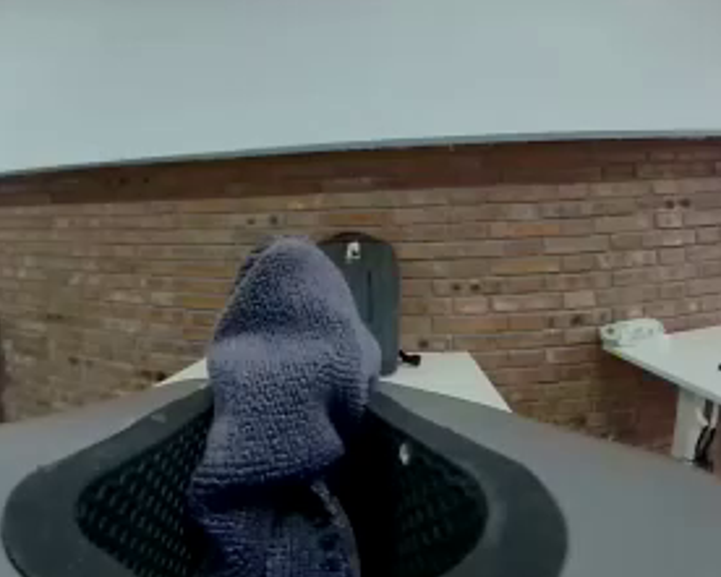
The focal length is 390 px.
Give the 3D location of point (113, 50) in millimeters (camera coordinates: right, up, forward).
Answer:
(-958, 905, 1160)

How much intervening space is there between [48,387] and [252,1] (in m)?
1.833

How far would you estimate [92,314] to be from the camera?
1396 millimetres

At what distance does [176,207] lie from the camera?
133.4 cm

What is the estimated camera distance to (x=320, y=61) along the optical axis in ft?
3.654

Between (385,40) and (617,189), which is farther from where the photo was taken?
(617,189)

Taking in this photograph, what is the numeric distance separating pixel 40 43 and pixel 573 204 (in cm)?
228.2

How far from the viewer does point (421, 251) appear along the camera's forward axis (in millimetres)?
1283

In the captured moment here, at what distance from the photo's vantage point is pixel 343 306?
10.0 centimetres

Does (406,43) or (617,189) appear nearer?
(406,43)

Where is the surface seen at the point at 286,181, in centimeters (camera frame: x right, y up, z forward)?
(-25.0, 36.2, 129.7)

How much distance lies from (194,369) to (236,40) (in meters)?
1.086

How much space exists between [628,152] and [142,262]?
178.4 cm

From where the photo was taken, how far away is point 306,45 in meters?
1.111

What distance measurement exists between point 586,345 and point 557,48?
942 mm

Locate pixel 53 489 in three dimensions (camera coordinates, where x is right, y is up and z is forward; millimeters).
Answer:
(-47, -36, 52)

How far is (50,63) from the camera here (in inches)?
46.63

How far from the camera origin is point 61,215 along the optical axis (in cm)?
138.3

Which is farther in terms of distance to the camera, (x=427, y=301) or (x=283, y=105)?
(x=427, y=301)

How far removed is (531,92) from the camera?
3.542 feet

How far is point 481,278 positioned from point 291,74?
2.942ft
